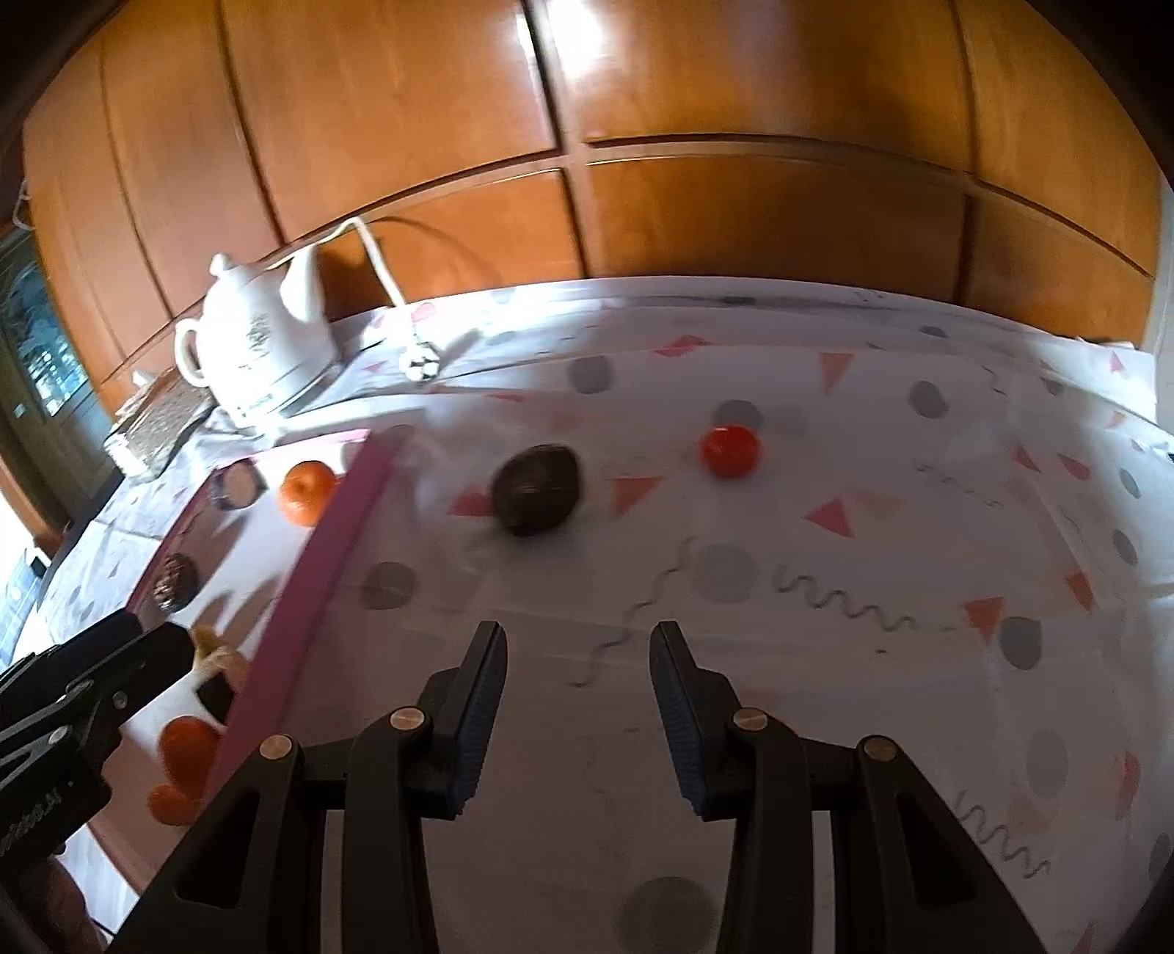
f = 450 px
Q1. Which way, right or left in the camera view, would the small red tomato-like fruit at pixel (729, 450) need to slide to close the horizontal gap with the dark round fruit at pixel (536, 491)?
A1. left

Q2. A cursor meant for the small red tomato-like fruit at pixel (729, 450) was placed on the dark round fruit at pixel (536, 491) by mistake. Which direction, as seen in this photo, corrects it: left or right?
A2. right

